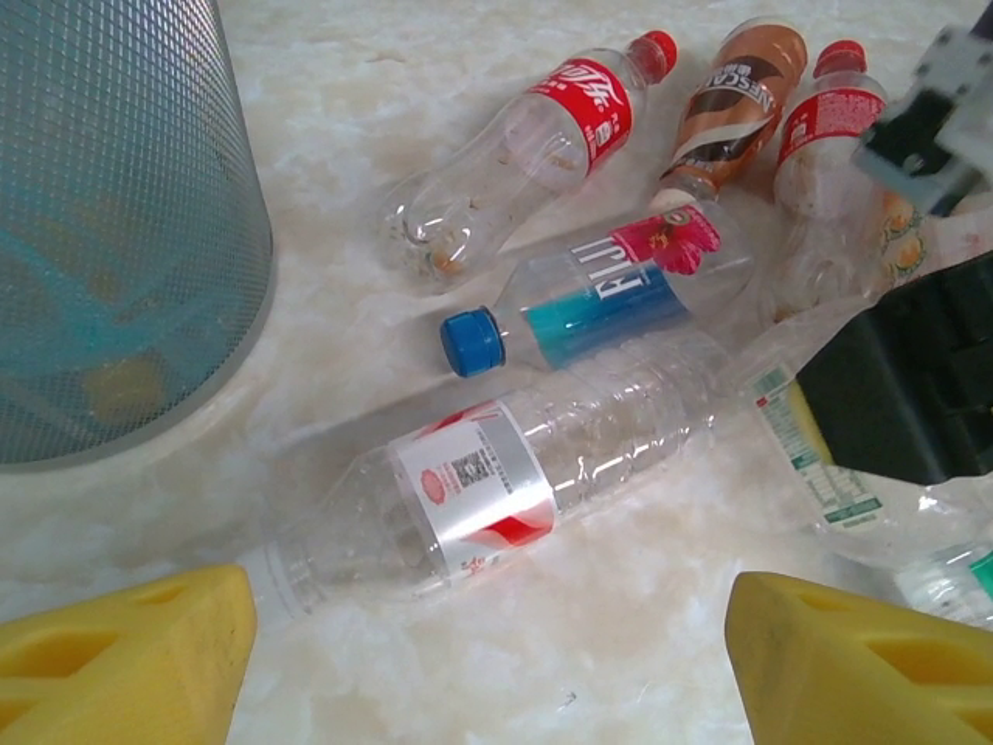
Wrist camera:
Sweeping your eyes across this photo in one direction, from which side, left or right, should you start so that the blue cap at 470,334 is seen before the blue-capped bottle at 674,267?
Left.

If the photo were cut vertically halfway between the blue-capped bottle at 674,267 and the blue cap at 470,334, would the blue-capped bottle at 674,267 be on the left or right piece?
Right.

